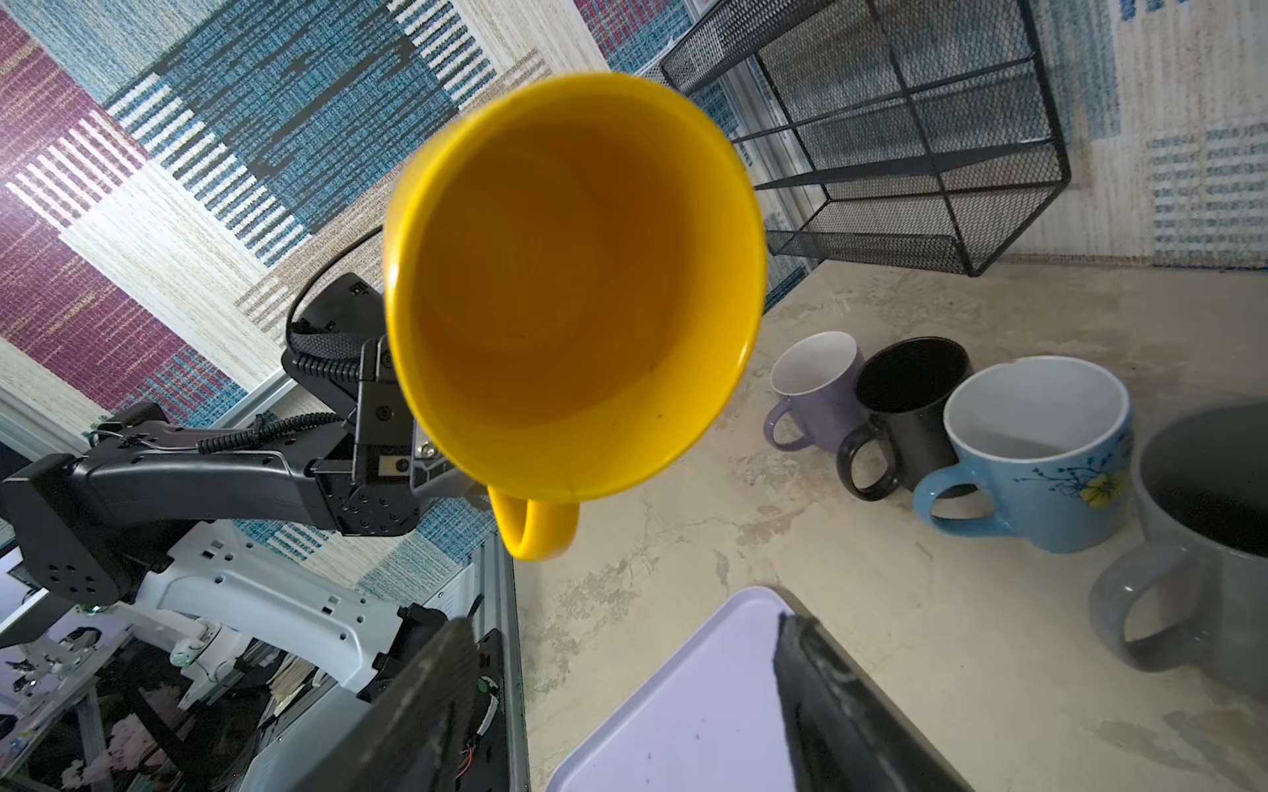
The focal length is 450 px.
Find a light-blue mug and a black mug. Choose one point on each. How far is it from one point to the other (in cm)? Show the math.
Light-blue mug: pixel (1037, 419), depth ≈ 29.9 cm
Black mug: pixel (909, 377), depth ≈ 38.5 cm
Offset in the image plane ≈ 4.3 cm
Depth offset = 38.5 − 29.9 = 8.6 cm
Straight-line distance = √(offset in the image plane² + depth offset²) = √(4.3² + 8.6²) = 9.6 cm
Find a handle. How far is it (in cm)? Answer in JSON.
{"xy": [865, 433], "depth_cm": 35.3}
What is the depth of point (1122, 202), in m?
0.405
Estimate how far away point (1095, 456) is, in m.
0.231
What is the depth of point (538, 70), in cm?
62.4
